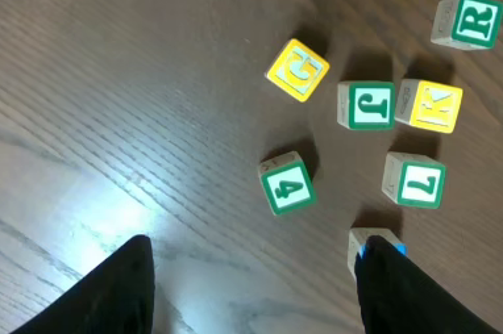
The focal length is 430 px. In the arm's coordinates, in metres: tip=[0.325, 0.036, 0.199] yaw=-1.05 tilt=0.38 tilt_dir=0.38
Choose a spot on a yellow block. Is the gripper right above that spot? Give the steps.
Yellow block: pixel (298, 70)
Where the gripper would land: (234, 134)
Offset right in the picture: about 0.038 m
Offset up in the picture: about 0.045 m
Picture right, in the arm's axes = (cos(yaw), sin(yaw)) = (cos(-1.05), sin(-1.05)) = (0.498, -0.867)
Picture up, in the arm's axes = (-sin(yaw), cos(yaw)) = (0.867, 0.498)
Move = offset right * picture right + offset up * picture up = 0.038 * (0.498, -0.867) + 0.045 * (0.867, 0.498) = (0.058, -0.011) m
Target = tip + move = (0.325, 0.036) + (0.058, -0.011) = (0.383, 0.025) m
Length of the move = sqrt(0.058^2 + (-0.011)^2) = 0.059 m
Lined up (within 0.02 m)? 0.059 >= 0.02, so no
